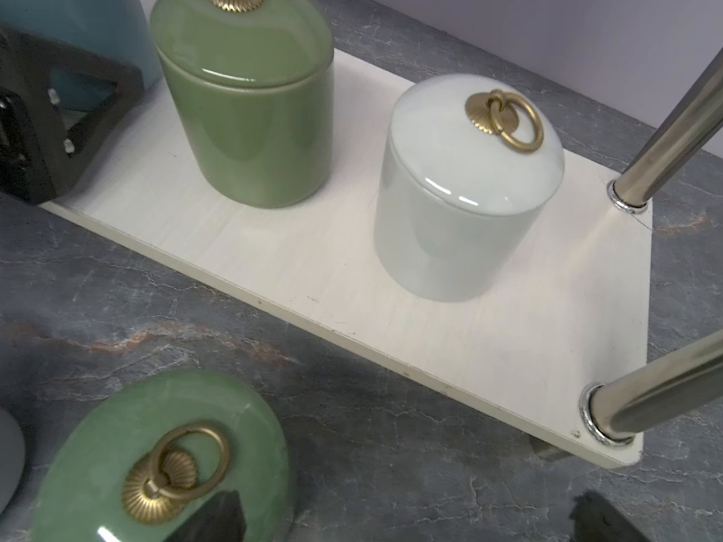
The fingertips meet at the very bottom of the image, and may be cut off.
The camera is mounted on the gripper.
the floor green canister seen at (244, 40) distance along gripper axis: 118mm
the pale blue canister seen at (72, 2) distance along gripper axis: 156mm
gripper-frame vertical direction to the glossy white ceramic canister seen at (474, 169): up
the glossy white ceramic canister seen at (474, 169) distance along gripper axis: 86mm
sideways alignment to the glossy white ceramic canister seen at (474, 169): right by 25mm
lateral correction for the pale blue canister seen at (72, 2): left
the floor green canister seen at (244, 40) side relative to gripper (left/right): left
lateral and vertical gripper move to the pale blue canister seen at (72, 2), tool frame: left by 157mm, up by 123mm
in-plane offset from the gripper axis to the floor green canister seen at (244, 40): left by 65mm, up by 105mm
